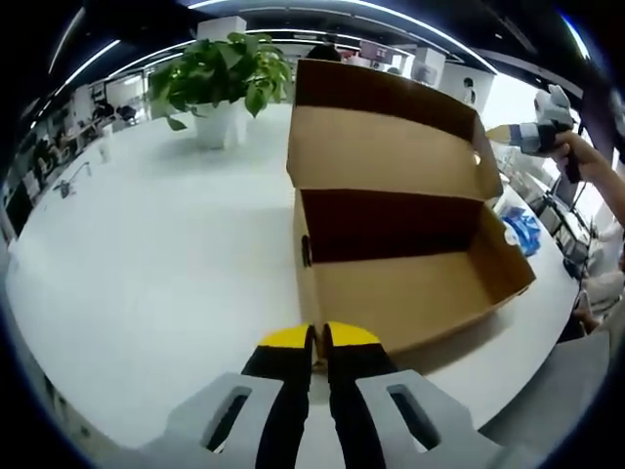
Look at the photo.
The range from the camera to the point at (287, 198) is 32.9 centimeters.
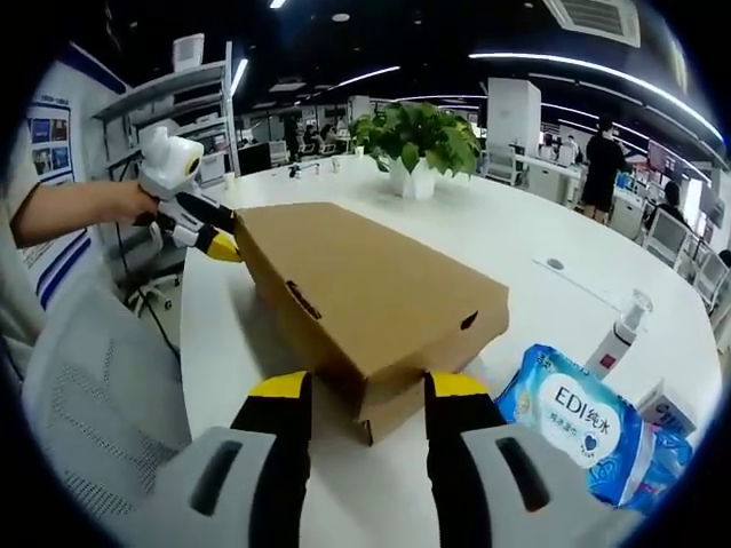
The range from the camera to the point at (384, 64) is 372.4 centimeters.
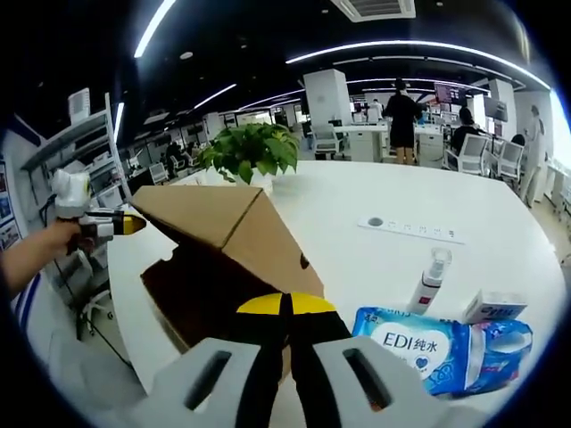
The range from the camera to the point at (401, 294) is 24.3 centimeters.
